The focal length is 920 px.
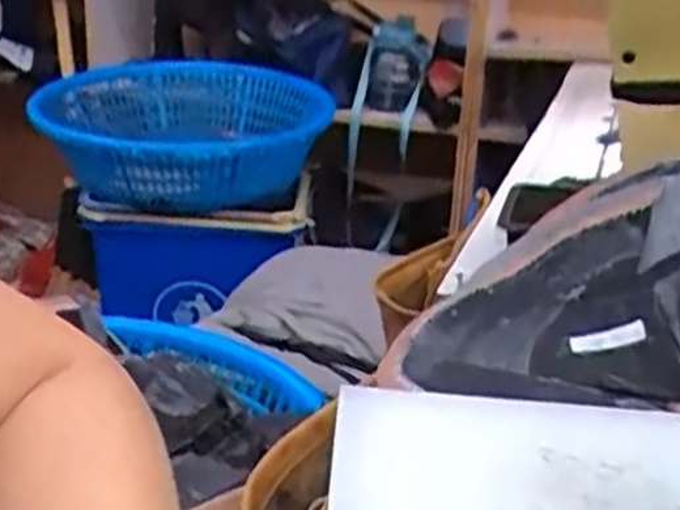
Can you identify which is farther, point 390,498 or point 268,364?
point 268,364

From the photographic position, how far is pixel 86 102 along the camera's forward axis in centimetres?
206.3

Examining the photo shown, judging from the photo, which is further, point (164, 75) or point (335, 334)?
point (164, 75)

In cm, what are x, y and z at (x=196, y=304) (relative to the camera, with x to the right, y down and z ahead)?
(-26.9, 9.2, 173.0)

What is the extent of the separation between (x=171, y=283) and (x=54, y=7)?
81.6 centimetres

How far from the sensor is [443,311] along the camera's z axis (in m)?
0.627

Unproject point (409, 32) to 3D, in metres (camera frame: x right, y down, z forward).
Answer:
(0.166, -0.530, 2.172)

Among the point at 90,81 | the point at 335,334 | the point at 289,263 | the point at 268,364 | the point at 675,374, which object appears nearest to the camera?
the point at 675,374

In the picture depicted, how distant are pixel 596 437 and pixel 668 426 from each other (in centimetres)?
4.5

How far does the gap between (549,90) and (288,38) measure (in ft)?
2.065

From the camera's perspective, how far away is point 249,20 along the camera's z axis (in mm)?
2030

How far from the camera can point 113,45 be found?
2.146 m

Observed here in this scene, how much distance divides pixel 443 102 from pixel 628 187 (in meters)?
1.524

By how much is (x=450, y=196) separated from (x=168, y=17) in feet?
2.641

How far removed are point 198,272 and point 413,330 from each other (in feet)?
3.670

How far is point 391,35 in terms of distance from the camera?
2255mm

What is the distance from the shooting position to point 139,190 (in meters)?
1.616

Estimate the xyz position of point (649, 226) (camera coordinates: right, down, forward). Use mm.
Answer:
(220, -20, 644)

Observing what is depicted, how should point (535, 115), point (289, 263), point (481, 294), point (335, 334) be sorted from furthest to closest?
point (535, 115) → point (289, 263) → point (335, 334) → point (481, 294)

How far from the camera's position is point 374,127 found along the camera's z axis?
2.220 metres

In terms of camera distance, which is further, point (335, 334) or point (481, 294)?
point (335, 334)

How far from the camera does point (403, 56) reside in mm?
2210

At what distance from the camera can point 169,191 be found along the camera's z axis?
1604 millimetres
